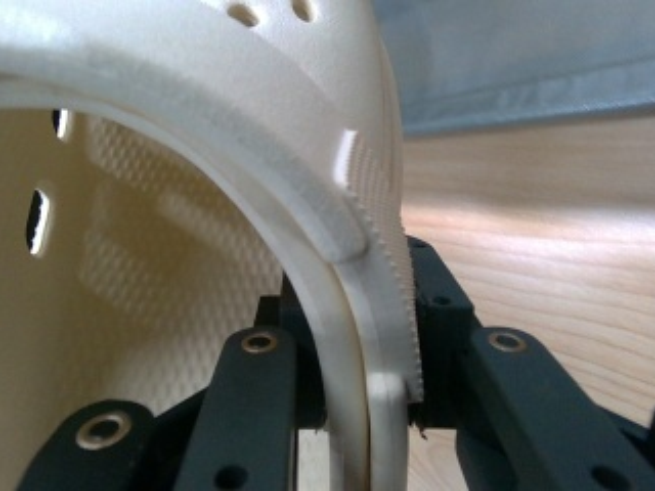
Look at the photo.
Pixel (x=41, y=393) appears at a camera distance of 131 millimetres.
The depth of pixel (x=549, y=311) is 227 millimetres.
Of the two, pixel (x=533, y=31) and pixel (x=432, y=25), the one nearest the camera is pixel (x=533, y=31).
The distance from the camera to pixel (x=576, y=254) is 226 millimetres.
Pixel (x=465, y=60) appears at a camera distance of 326 millimetres.
